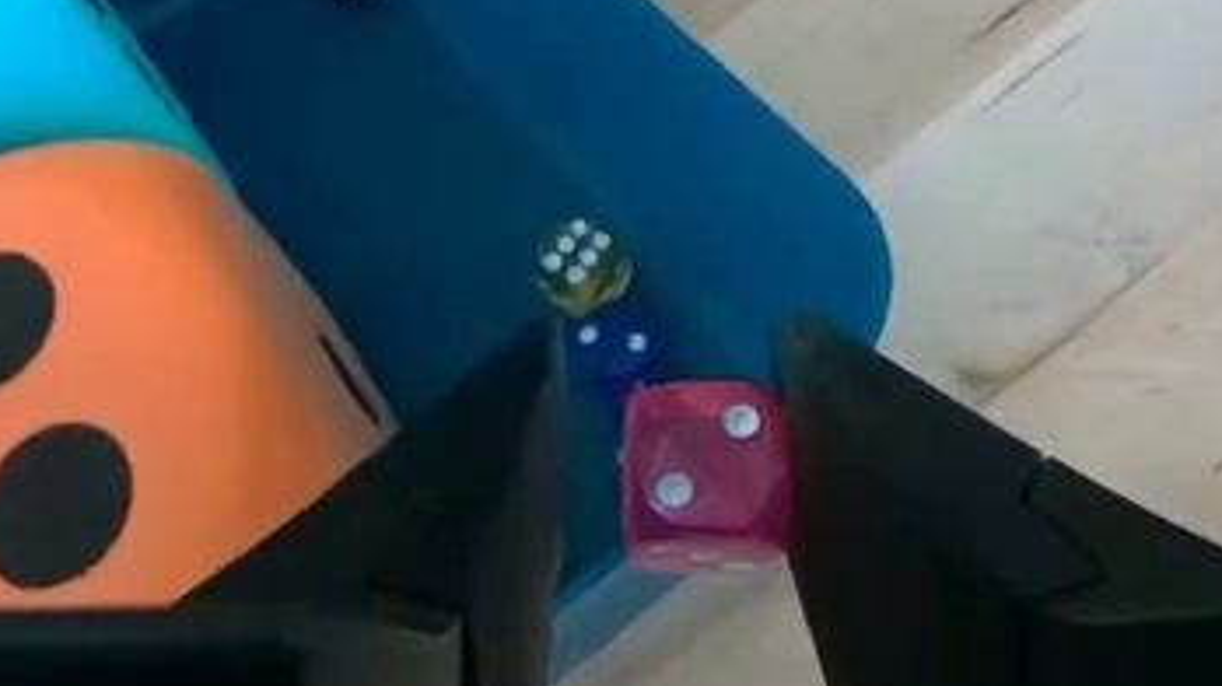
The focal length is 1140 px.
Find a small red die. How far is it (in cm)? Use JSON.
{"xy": [705, 425], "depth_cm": 9.8}
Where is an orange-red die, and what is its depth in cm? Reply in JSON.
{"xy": [29, 397], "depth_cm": 12.5}
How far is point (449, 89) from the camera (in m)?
0.237
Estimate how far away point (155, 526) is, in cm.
11.8
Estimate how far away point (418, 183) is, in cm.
22.7
